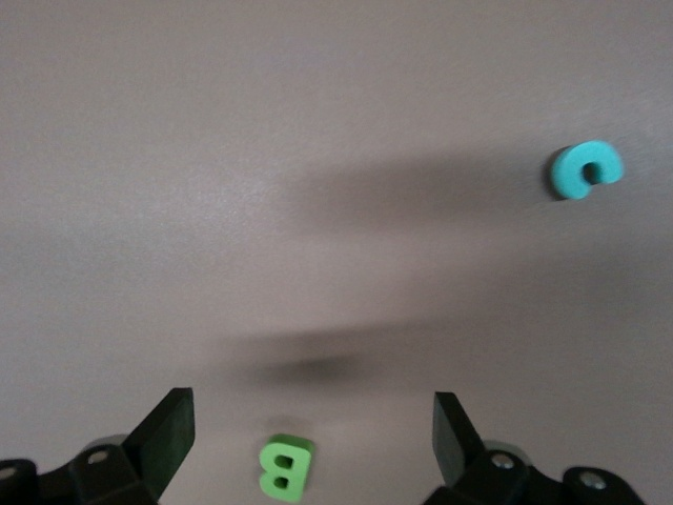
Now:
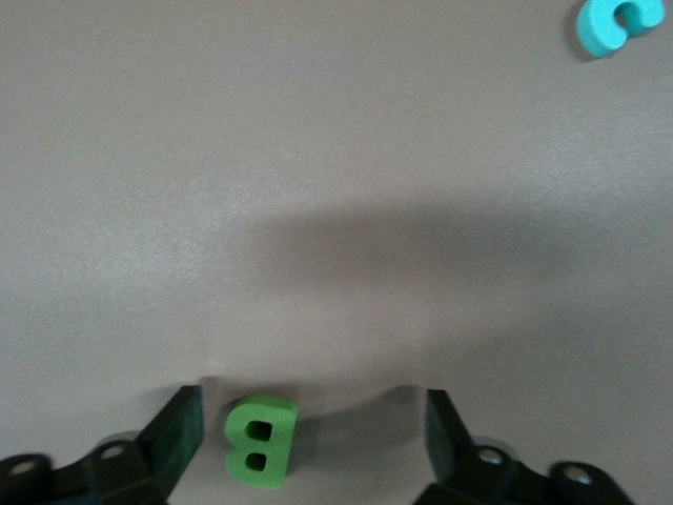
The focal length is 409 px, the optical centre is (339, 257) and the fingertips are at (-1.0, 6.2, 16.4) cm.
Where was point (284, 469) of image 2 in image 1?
[302, 488]
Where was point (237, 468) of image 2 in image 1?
[267, 486]
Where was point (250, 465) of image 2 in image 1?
[277, 485]
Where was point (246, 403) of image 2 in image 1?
[275, 442]
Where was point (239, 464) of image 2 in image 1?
[269, 483]
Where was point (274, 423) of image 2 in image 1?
[295, 458]
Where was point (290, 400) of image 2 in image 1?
[307, 439]
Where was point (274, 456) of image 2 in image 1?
[295, 480]
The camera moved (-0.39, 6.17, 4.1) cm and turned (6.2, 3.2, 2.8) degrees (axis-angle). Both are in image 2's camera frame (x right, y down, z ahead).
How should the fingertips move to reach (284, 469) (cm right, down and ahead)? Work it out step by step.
Match in image 1: (302, 488)
Lens distortion: small
Corrected for the turn = (302, 488) rotated by (-6.2, -3.2, -2.8) degrees = (289, 554)
Shift in y = 554 - 469 = 85 px
Pixels from centre = 554 - 257 = 297 px
Depth = (focal length · move down - pixels from centre · move ahead) / shift = (409 · 6.17 - 297 · 4.1) / 85 = (2523.53 - 1217.7) / 85 = 1305.83 / 85 = 15.4 cm
Right of the camera = (x - centre x) · depth / focal length = (284 - 339) · 15.4 / 409 = -2.1 cm
Down from the camera = (y - centre y) · depth / focal length = (469 - 257) · 15.4 / 409 = 8.0 cm
From the fingertips = (right, down, depth) - fingertips = (-2.1, 8.0, 15.4) - (-1.0, 6.2, 16.4) = (-1.1, 1.8, -1.0) cm
If I closed now, would that point be between the fingertips? maybe
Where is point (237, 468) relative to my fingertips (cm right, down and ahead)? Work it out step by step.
Match in image 1: (267, 486)
Lens distortion: small
Corrected for the turn = (267, 486) rotated by (-6.2, -3.2, -2.8) degrees = (251, 555)
Shift in y = 555 - 468 = 87 px
Pixels from centre = 555 - 257 = 298 px
Depth = (focal length · move down - pixels from centre · move ahead) / shift = (409 · 6.17 - 298 · 4.1) / 87 = (2523.53 - 1221.8) / 87 = 1301.73 / 87 = 15.0 cm
Right of the camera = (x - centre x) · depth / focal length = (237 - 339) · 15.0 / 409 = -3.7 cm
Down from the camera = (y - centre y) · depth / focal length = (468 - 257) · 15.0 / 409 = 7.7 cm
From the fingertips = (right, down, depth) - fingertips = (-3.7, 7.7, 15.0) - (-1.0, 6.2, 16.4) = (-2.7, 1.5, -1.4) cm
If I closed now, would that point be between the fingertips? maybe
